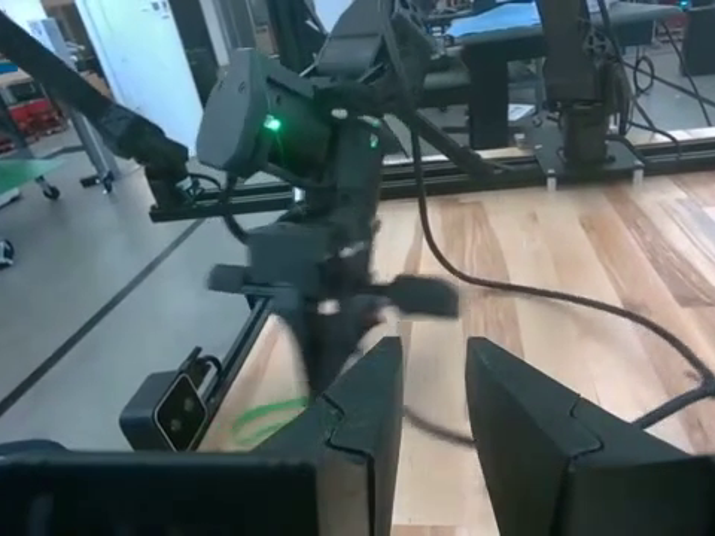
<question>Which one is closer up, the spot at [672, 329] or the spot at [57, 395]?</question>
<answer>spot at [672, 329]</answer>
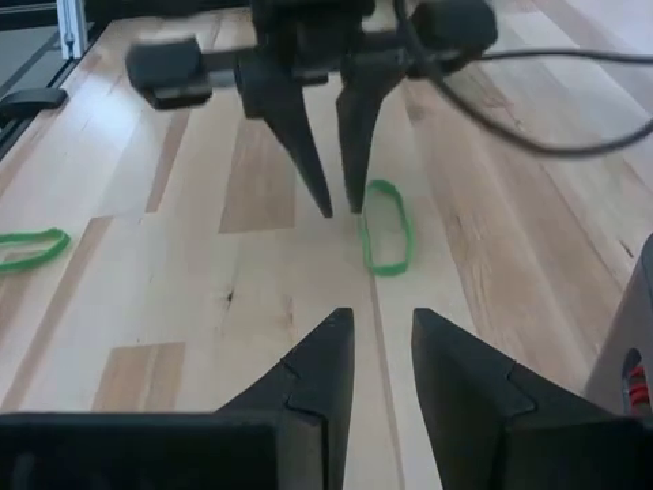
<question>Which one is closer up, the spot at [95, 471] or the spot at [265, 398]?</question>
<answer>spot at [95, 471]</answer>
